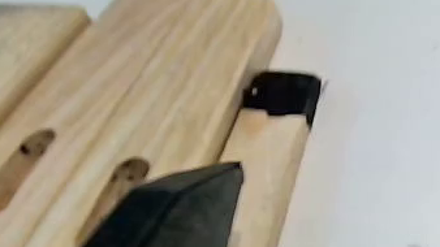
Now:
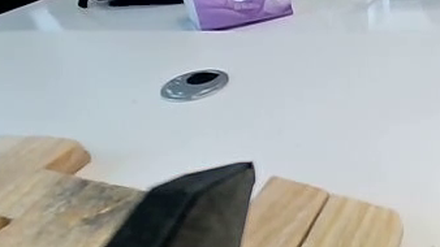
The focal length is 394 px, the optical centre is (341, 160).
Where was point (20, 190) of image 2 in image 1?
out of view
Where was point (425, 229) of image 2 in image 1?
[307, 22]
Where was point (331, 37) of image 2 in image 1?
out of view
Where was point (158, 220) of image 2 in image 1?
on the gripper
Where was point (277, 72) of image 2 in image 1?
out of view
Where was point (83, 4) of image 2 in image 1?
out of view
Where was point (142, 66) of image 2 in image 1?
out of view
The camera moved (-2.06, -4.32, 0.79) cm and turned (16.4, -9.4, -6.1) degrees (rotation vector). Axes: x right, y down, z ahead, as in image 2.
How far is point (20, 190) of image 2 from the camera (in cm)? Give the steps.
Same point in image 1: out of view, so can't triangulate
Estimated depth ≈ 20.7 cm
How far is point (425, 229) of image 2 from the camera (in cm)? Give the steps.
Same point in image 1: (307, 22)
Lens distortion: small
Without the rotation = (307, 22) rotated by (-16.4, 9.4, 6.1) degrees = (380, 141)
Disparity in y = 141 - 229 = -88 px
Pixels from centre = 141 - 160 = -19 px
Depth = (focal length * move down - pixels from centre * move ahead) / disparity = (394 * (-4.32) - (-19) * 0.79) / (-88) = (-1702.08 - (-15.01)) / (-88) = -1687.07 / (-88) = 19.2 cm
